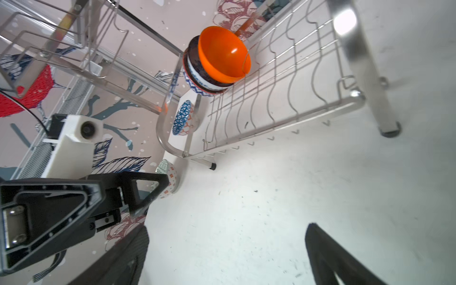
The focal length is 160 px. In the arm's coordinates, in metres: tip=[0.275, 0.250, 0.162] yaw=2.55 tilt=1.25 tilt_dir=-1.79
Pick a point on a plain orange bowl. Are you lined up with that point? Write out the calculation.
Plain orange bowl: at (222, 50)
Spot straight below the gripper: (325, 244)
Gap right in the picture ≈ -0.053 m
Gap up in the picture ≈ 0.321 m
Picture right, in the arm's axes = (cos(yaw), sin(yaw)) = (cos(2.55), sin(2.55)) = (-0.830, 0.558)
Picture up, in the arm's axes = (-sin(yaw), cos(yaw)) = (-0.558, -0.830)
Move = gap right × picture right + gap up × picture up = -0.053 × (-0.830, 0.558) + 0.321 × (-0.558, -0.830) = (-0.135, -0.296) m
Target = tip + move = (0.275, 0.250) + (-0.135, -0.296) = (0.140, -0.046) m
Length of the move = √((-0.135)² + (-0.296)²) = 0.325 m
Lined up (within 0.02 m)? 0.325 ≥ 0.02, so no
